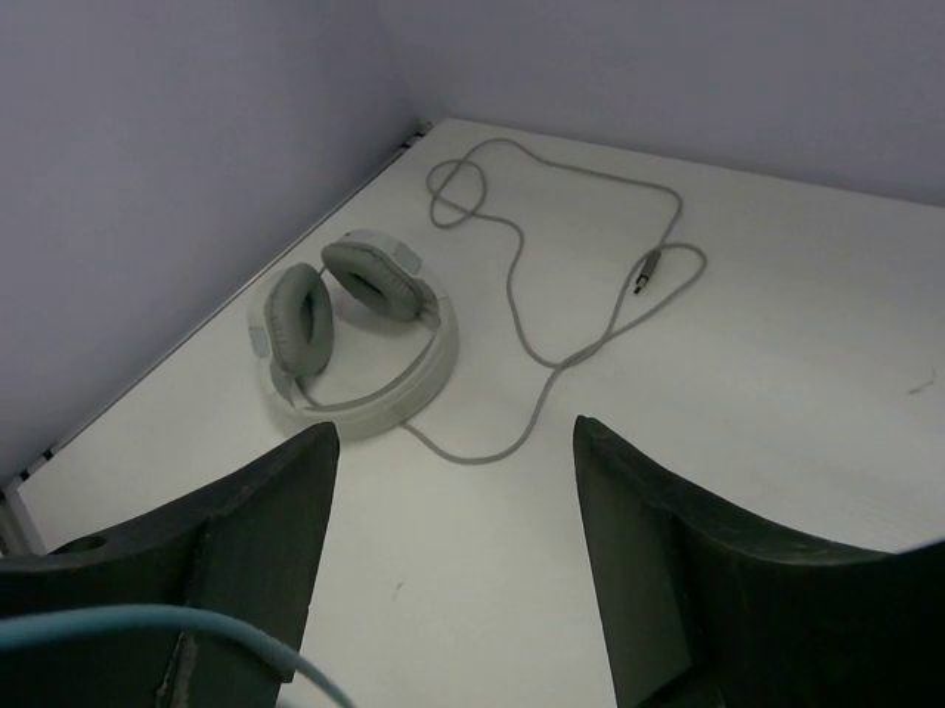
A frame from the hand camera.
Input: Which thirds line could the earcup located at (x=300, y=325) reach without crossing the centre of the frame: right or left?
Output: left
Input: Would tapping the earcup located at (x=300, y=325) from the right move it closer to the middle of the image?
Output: no
